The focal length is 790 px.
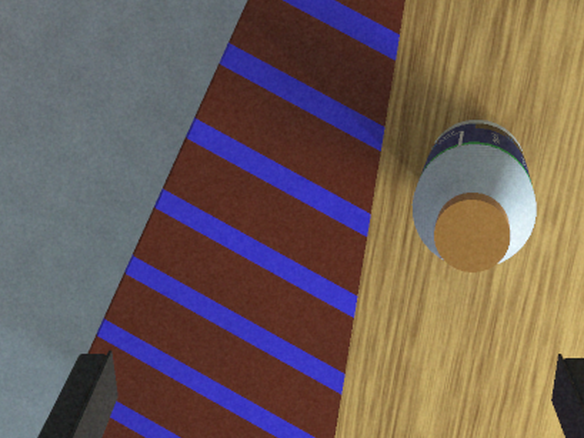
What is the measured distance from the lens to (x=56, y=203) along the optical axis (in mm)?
1419

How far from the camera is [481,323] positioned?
46.5 centimetres

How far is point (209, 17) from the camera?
126.9 centimetres

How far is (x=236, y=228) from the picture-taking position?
0.487 meters

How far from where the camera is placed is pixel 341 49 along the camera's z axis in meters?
0.444

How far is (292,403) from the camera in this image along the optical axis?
50.9 centimetres

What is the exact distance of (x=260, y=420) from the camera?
1.697ft

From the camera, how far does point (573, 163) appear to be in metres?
0.429

